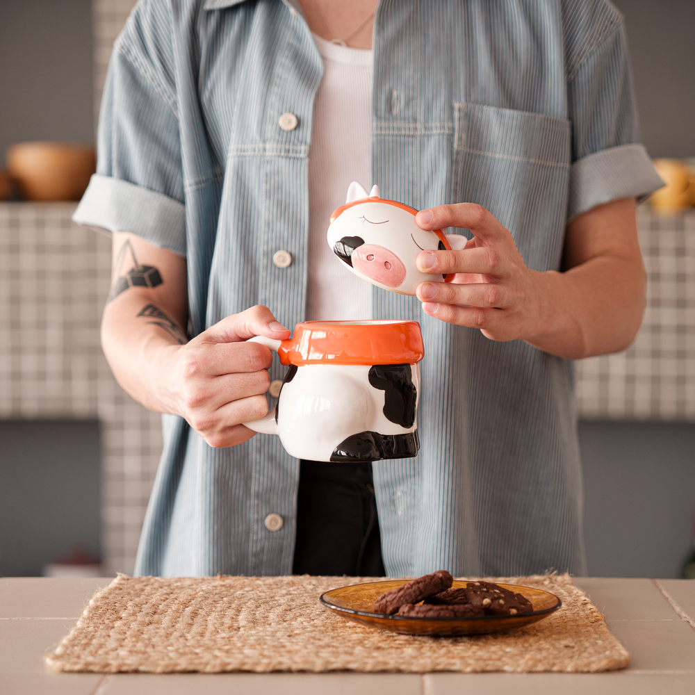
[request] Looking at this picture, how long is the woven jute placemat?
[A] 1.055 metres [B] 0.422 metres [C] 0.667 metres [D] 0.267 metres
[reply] B
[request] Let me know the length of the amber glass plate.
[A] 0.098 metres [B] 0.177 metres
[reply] B
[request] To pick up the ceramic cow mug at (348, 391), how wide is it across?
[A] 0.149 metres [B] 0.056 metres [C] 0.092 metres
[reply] A
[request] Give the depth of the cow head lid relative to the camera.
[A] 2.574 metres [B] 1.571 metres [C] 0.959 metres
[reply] C
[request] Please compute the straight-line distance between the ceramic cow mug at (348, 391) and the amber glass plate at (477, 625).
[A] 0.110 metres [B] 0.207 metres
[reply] B
